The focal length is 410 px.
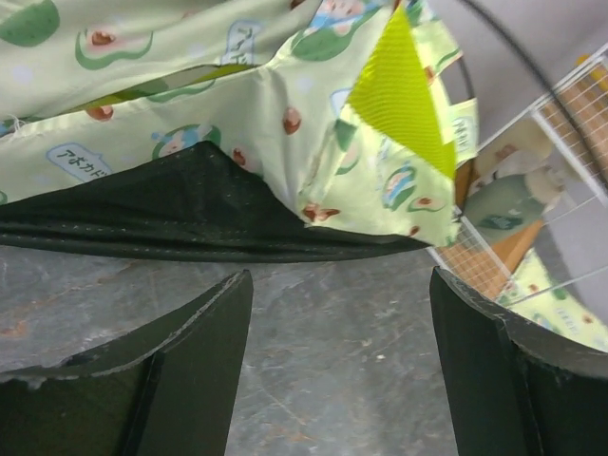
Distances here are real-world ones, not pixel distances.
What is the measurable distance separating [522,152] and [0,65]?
2.042 feet

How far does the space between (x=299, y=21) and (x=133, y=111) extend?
0.11 m

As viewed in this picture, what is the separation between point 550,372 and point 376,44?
0.22 m

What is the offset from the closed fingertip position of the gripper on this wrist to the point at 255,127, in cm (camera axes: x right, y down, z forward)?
(-4.3, -8.0, 10.4)

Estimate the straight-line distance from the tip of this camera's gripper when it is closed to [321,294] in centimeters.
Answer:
33.9

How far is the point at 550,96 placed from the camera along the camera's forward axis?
401mm

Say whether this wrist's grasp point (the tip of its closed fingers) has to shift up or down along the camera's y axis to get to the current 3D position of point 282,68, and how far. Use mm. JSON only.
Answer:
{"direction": "up", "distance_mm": 110}

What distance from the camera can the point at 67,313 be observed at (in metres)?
0.37

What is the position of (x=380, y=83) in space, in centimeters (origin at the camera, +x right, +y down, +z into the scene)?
(4.9, -9.2, 25.7)

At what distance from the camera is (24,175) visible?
282 mm

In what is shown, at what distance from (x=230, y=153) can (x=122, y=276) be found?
0.599ft

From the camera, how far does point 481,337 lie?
0.299ft

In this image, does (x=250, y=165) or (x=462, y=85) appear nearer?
(x=250, y=165)

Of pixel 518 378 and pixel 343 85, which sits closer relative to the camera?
pixel 518 378

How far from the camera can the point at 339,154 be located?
0.22 meters

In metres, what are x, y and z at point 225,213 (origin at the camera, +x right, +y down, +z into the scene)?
(-0.067, -0.013, 0.366)

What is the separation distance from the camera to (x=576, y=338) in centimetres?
60.5

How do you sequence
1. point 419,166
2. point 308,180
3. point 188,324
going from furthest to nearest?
point 419,166 > point 308,180 > point 188,324

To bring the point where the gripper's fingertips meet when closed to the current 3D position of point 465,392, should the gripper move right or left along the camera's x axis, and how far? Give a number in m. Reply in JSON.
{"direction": "right", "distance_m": 0.028}

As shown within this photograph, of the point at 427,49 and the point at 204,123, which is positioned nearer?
the point at 204,123

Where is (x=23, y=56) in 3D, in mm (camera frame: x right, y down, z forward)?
(-156, -96, 245)

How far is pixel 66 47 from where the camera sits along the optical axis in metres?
0.25

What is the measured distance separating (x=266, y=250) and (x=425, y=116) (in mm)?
200

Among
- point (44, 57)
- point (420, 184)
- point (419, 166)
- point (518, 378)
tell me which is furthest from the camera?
point (420, 184)

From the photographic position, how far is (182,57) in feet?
0.86

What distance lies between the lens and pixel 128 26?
253 millimetres

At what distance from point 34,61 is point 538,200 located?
0.53 metres
